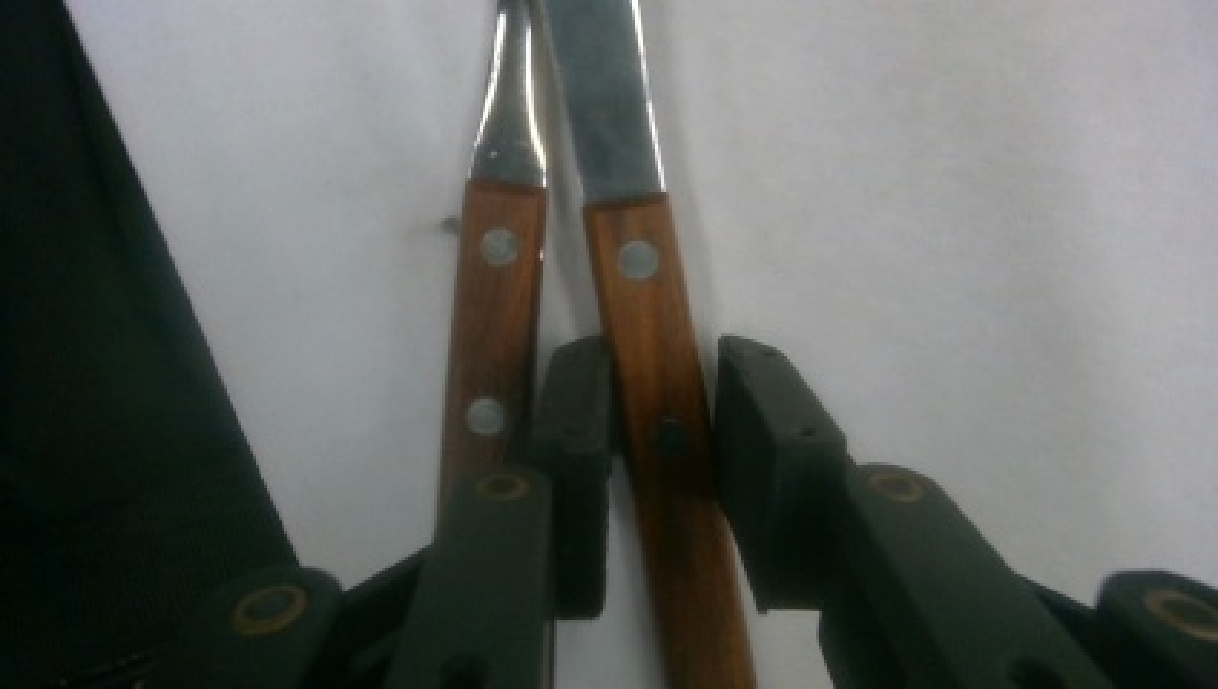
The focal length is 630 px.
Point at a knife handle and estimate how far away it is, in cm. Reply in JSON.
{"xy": [633, 236], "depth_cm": 8.8}
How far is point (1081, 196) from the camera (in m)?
0.117
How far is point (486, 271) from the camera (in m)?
0.088
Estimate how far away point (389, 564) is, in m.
0.111
